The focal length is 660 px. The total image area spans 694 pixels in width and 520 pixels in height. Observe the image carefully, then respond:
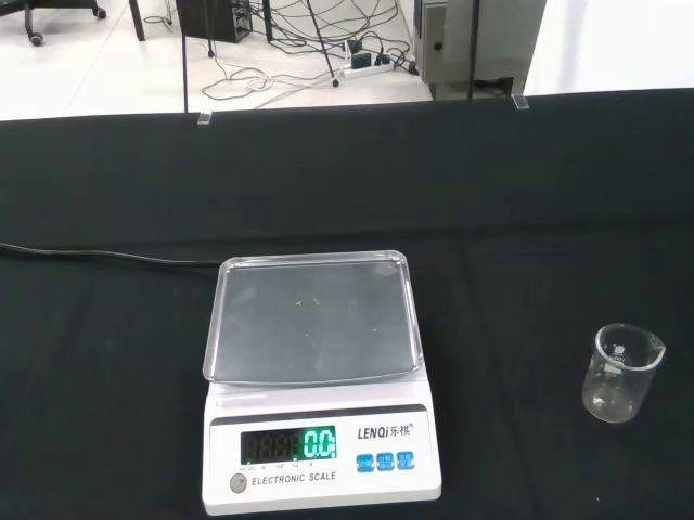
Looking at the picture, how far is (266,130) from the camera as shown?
996 millimetres

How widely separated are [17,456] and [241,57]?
270.3cm

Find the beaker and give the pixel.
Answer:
[620, 374]

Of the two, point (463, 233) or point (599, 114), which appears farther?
point (599, 114)

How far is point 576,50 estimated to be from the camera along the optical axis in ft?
5.932

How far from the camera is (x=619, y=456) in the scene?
22.32 inches

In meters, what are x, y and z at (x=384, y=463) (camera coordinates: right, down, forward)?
(0.027, 0.162, 0.530)

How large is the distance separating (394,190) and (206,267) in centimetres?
26.8

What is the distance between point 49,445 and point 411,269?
403mm

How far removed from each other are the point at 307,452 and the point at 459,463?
13.2 cm

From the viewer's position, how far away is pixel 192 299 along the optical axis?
2.368 ft

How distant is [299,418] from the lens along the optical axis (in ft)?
1.778

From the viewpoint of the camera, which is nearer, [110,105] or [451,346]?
[451,346]

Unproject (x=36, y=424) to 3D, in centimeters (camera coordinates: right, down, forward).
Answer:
(-28.2, 14.7, 60.2)

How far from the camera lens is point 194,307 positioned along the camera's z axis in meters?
0.713

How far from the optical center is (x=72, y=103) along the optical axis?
2.704 m

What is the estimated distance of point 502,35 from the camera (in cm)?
242.3

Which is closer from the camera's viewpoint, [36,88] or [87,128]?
[87,128]
